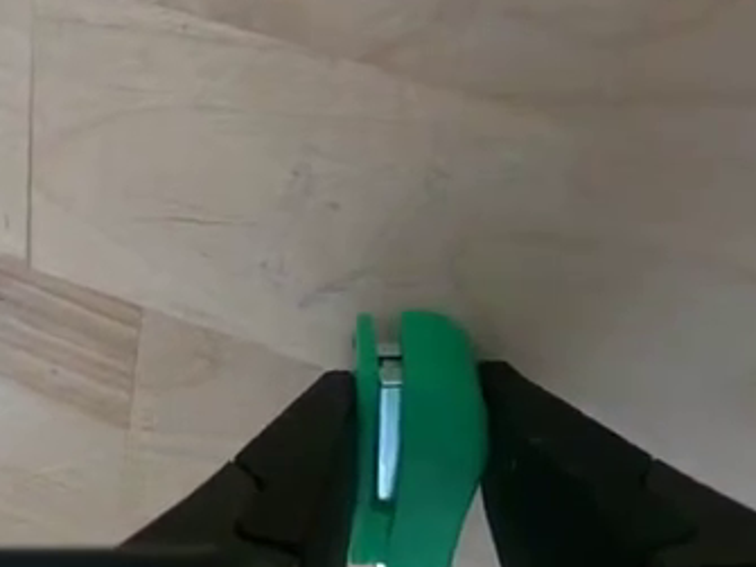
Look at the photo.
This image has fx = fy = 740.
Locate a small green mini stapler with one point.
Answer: x=411, y=452
